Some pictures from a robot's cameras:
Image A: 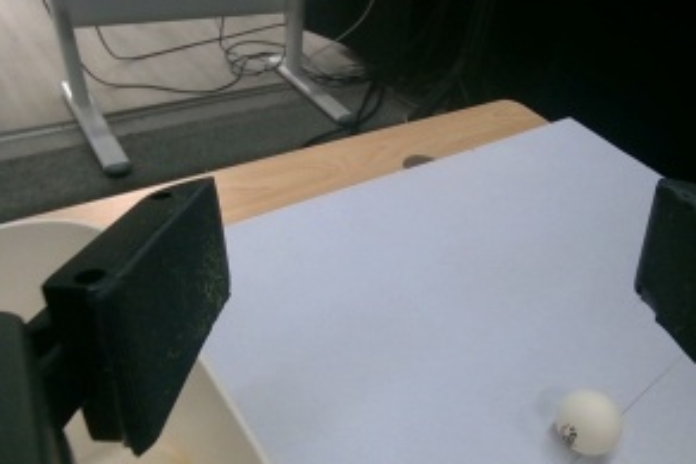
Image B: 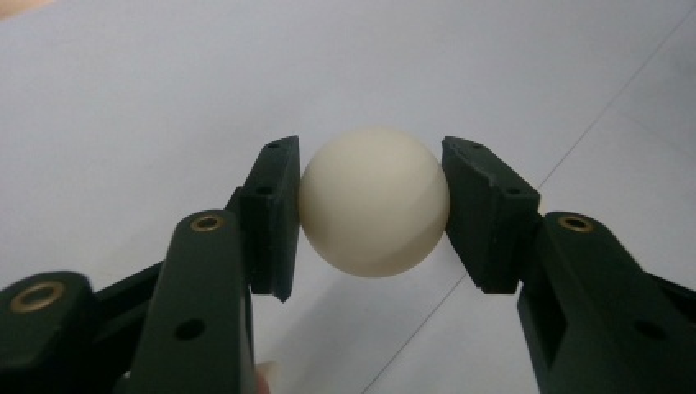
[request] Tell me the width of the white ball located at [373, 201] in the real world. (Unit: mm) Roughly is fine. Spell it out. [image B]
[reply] Forty-four millimetres.
